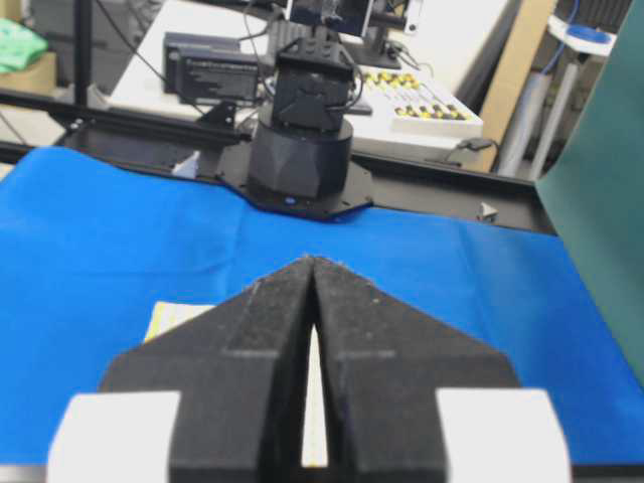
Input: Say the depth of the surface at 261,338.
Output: 9.8 centimetres
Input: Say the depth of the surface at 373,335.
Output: 9.9 centimetres
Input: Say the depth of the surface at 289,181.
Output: 71.7 centimetres
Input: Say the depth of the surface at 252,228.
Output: 68.9 centimetres
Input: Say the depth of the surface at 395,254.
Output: 69.8 centimetres
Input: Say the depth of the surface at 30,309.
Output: 52.6 centimetres
